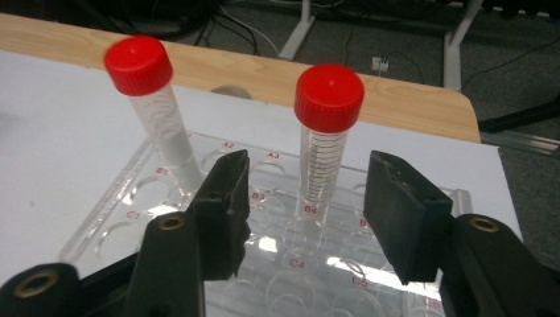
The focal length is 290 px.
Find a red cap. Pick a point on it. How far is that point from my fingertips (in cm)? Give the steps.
Where the fingertips would meet: pixel (302, 174), depth ~ 11.2 cm
Red cap: pixel (136, 60), depth ~ 9.5 cm
Ahead = object depth - fingertip depth = 9.5 - 11.2 = -1.7 cm
Right of the fingertips ~ -5.6 cm
Down from the fingertips ~ -3.9 cm
Total distance = sqrt(ahead**2 + right**2 + down**2) = sqrt((-1.7)**2 + (-5.6)**2 + (-3.9)**2) = 7.0 cm
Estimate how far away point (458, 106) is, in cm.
29.6
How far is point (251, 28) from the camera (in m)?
1.55
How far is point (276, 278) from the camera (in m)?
0.17
